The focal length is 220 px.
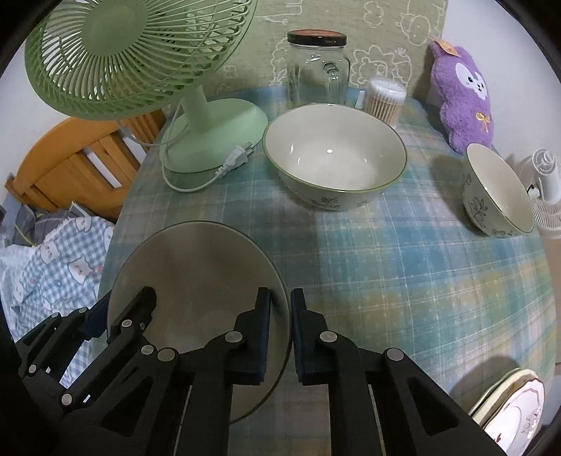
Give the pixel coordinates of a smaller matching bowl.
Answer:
[497, 189]

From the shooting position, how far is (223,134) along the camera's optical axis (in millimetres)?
255

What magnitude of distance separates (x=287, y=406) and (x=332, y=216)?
0.585 feet

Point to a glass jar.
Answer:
(317, 66)

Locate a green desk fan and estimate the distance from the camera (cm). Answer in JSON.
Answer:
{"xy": [214, 133], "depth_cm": 25.7}

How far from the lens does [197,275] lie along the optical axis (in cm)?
15.0

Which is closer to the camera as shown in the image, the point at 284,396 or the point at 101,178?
the point at 284,396

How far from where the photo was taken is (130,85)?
0.107m

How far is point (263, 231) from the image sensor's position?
0.207 meters

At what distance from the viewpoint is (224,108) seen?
11.19 inches

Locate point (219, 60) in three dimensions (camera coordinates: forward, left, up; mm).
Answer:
(137, 53, 161)

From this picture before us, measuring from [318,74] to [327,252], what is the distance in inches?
7.79

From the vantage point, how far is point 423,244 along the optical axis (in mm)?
186

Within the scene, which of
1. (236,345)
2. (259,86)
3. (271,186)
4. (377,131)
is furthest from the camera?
(259,86)

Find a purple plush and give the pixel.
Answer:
(459,94)

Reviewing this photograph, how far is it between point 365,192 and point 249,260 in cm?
8.9

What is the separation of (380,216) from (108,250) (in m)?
0.325

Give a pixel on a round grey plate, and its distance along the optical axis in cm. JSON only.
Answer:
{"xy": [196, 274], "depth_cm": 15.0}

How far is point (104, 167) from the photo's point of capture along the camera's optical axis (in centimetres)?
43.5

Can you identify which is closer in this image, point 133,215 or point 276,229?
point 276,229

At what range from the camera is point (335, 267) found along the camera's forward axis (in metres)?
0.185

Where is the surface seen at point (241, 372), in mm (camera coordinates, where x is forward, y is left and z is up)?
(62, 13, -44)
